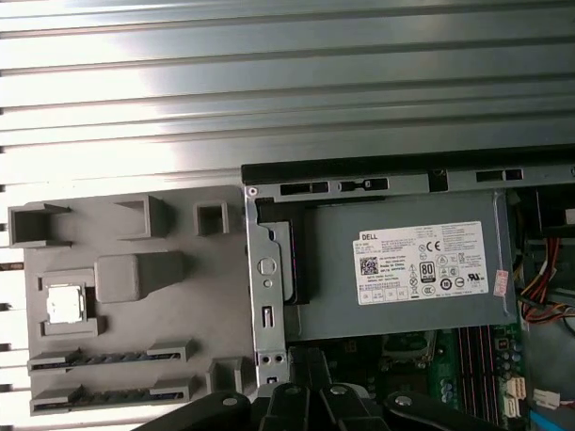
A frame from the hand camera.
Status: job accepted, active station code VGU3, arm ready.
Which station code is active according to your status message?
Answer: The active station code is VGU3.
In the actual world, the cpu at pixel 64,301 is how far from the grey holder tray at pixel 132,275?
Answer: Approx. 17.4 centimetres
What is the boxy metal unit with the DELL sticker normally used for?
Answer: Supplying power to a computer
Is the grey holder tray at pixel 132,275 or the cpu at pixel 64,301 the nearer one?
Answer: The grey holder tray
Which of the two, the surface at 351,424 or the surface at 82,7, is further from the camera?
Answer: The surface at 82,7
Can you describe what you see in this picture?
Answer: Seen from above, an open desktop computer sits beside a grey holder with a small square chip in it, on a ridged metal surface, with my dark gripper at the bottom edge.
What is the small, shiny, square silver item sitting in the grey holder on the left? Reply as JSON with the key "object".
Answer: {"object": "cpu"}
